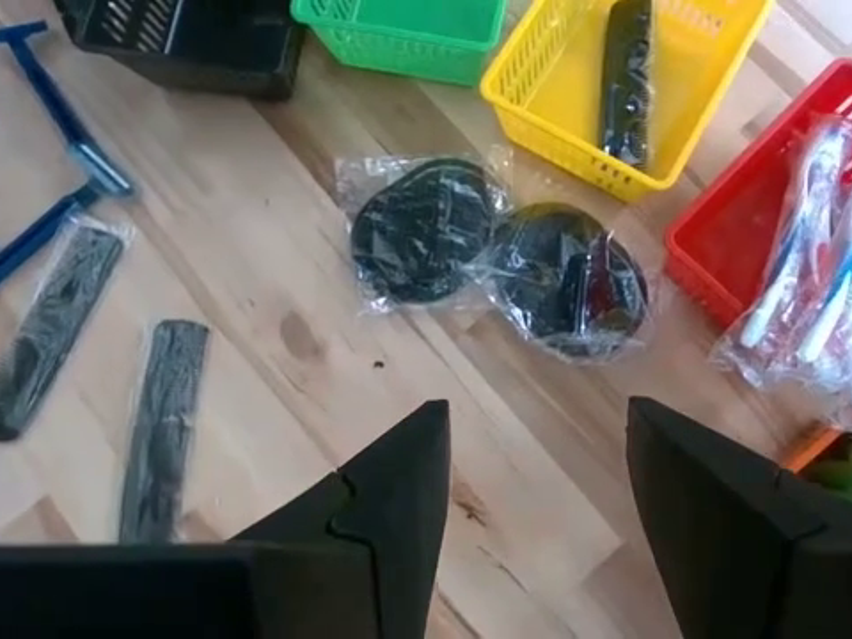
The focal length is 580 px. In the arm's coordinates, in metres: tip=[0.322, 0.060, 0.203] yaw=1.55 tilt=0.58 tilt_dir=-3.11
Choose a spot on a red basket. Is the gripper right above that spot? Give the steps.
Red basket: pixel (719, 236)
Spot straight below the gripper: (523, 438)
Offset right in the picture ≈ 0.118 m
Offset up in the picture ≈ 0.118 m
Picture right, in the arm's axes = (cos(yaw), sin(yaw)) = (cos(1.55), sin(1.55)) = (0.021, 1.000)
Picture up, in the arm's axes = (-sin(yaw), cos(yaw)) = (-1.000, 0.021)
Move = offset right × picture right + offset up × picture up = 0.118 × (0.021, 1.000) + 0.118 × (-1.000, 0.021) = (-0.116, 0.120) m
Target = tip + move = (0.322, 0.060) + (-0.116, 0.120) = (0.206, 0.180) m
Distance to move = √((-0.116)² + 0.120²) = 0.167 m
Lined up (within 0.02 m)? 0.167 ≥ 0.02, so no
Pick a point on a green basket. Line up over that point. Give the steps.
Green basket: pixel (423, 38)
Spot straight below the gripper: (523, 438)
Offset right in the picture ≈ -0.052 m
Offset up in the picture ≈ 0.208 m
Picture right, in the arm's axes = (cos(yaw), sin(yaw)) = (cos(1.55), sin(1.55)) = (0.021, 1.000)
Picture up, in the arm's axes = (-sin(yaw), cos(yaw)) = (-1.000, 0.021)
Move = offset right × picture right + offset up × picture up = -0.052 × (0.021, 1.000) + 0.208 × (-1.000, 0.021) = (-0.209, -0.048) m
Target = tip + move = (0.322, 0.060) + (-0.209, -0.048) = (0.113, 0.012) m
Distance to move = √((-0.209)² + (-0.048)²) = 0.214 m
Already lined up (within 0.02 m)? 0.214 ≥ 0.02, so no
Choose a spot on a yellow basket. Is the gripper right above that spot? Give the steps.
Yellow basket: pixel (545, 70)
Spot straight below the gripper: (523, 438)
Offset right in the picture ≈ 0.015 m
Offset up in the picture ≈ 0.223 m
Picture right, in the arm's axes = (cos(yaw), sin(yaw)) = (cos(1.55), sin(1.55)) = (0.021, 1.000)
Picture up, in the arm's axes = (-sin(yaw), cos(yaw)) = (-1.000, 0.021)
Move = offset right × picture right + offset up × picture up = 0.015 × (0.021, 1.000) + 0.223 × (-1.000, 0.021) = (-0.223, 0.020) m
Target = tip + move = (0.322, 0.060) + (-0.223, 0.020) = (0.099, 0.080) m
Distance to move = √((-0.223)² + 0.020²) = 0.224 m
Lined up (within 0.02 m)? 0.224 ≥ 0.02, so no
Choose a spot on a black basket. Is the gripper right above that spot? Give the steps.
Black basket: pixel (203, 45)
Spot straight below the gripper: (523, 438)
Offset right in the picture ≈ -0.202 m
Offset up in the picture ≈ 0.245 m
Picture right, in the arm's axes = (cos(yaw), sin(yaw)) = (cos(1.55), sin(1.55)) = (0.021, 1.000)
Picture up, in the arm's axes = (-sin(yaw), cos(yaw)) = (-1.000, 0.021)
Move = offset right × picture right + offset up × picture up = -0.202 × (0.021, 1.000) + 0.245 × (-1.000, 0.021) = (-0.249, -0.197) m
Target = tip + move = (0.322, 0.060) + (-0.249, -0.197) = (0.073, -0.137) m
Distance to move = √((-0.249)² + (-0.197)²) = 0.318 m
Lined up (within 0.02 m)? 0.318 ≥ 0.02, so no
